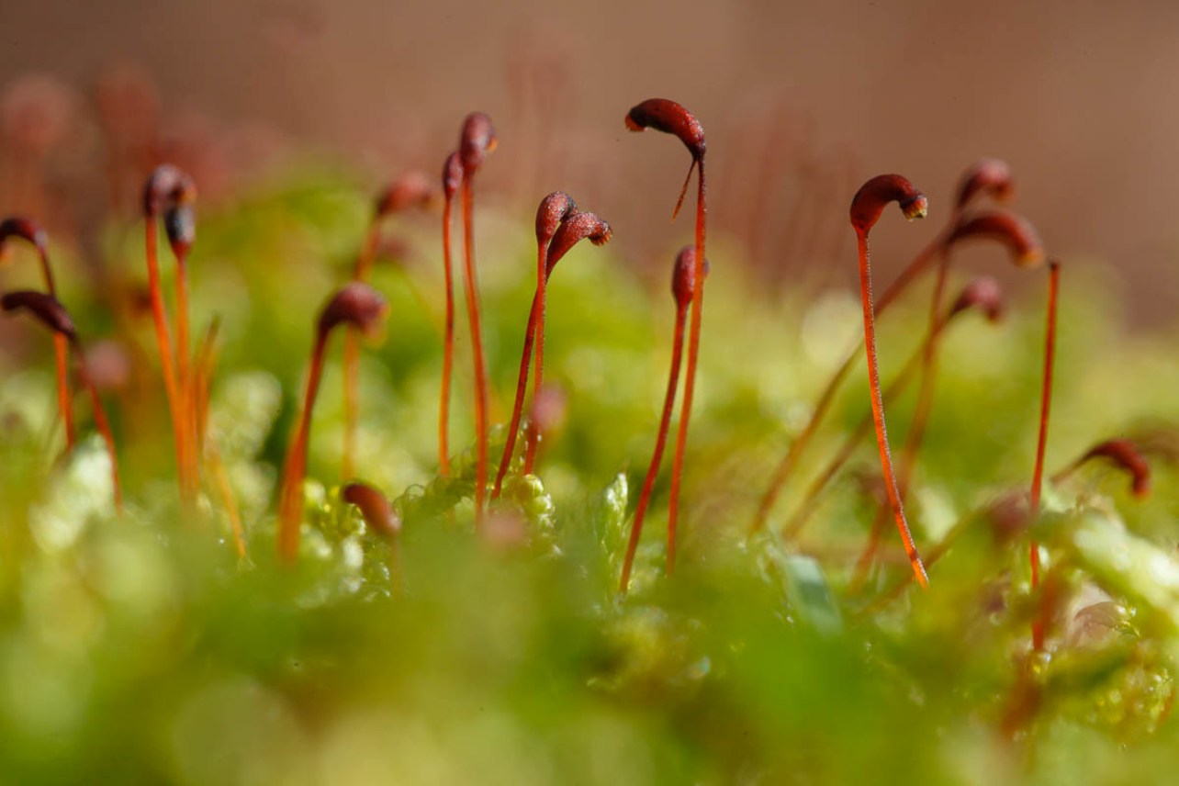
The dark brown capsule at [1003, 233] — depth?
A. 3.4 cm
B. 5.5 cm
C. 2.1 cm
B

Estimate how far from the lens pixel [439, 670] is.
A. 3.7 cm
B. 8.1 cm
A

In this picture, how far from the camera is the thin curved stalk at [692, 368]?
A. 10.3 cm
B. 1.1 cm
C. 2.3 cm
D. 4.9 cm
D

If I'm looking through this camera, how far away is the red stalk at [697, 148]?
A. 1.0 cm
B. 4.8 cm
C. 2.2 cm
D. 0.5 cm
B

